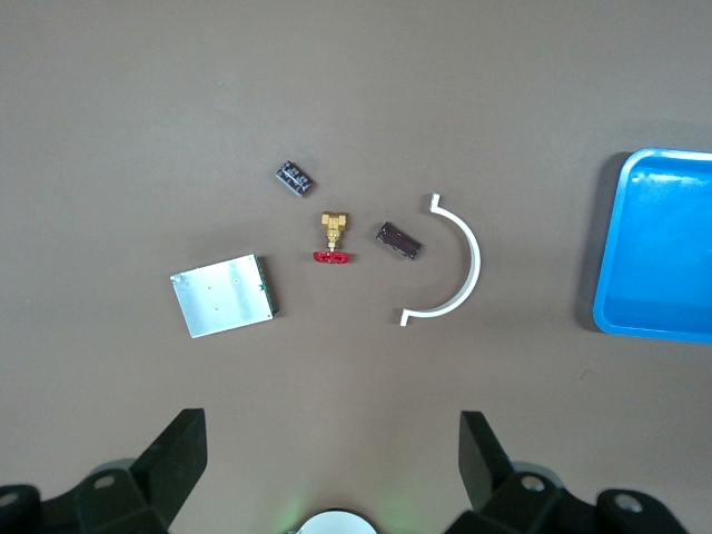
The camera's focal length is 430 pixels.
Which of point (561, 137) or point (39, 396) is the shorter distance from the camera? -> point (561, 137)
Would you say point (83, 91) sits under 41 cm away from the camera? (Y/N) -> N
Measure how far point (139, 393) and point (561, 137) are from each other. -> 76.1 cm
Estimate depth: point (592, 491). -> 70.3 cm
Find the distance between point (39, 396) and point (250, 457). -> 36.5 cm
Camera distance of point (139, 393)? -> 70.3 cm
